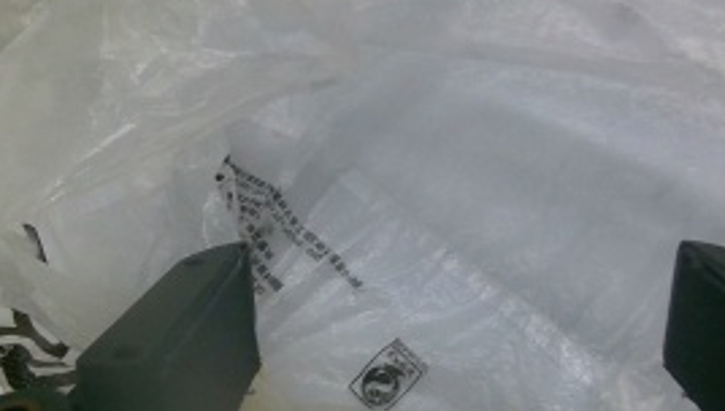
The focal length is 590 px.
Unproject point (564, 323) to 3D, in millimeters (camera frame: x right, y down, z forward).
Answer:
(60, 35, 170)

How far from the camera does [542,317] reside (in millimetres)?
173

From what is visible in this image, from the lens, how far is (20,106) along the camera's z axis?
16.4 cm

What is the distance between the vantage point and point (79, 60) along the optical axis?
18.4cm

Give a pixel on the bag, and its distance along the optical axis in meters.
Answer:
(515, 120), 0.218 meters

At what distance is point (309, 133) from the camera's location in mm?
238

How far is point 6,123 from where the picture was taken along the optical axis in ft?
0.522

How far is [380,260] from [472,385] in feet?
0.173

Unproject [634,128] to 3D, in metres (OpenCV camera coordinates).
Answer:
(0.096, -0.027, 0.203)

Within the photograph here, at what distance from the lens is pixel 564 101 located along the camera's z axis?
0.217m

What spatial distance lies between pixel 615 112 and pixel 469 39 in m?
0.068

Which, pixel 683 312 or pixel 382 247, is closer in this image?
pixel 683 312

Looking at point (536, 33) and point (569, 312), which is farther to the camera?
point (536, 33)

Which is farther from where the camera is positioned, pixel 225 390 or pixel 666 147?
pixel 666 147

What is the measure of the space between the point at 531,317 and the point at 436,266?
0.035m

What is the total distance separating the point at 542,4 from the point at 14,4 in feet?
0.615

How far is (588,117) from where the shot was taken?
0.210 m

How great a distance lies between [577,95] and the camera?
217mm
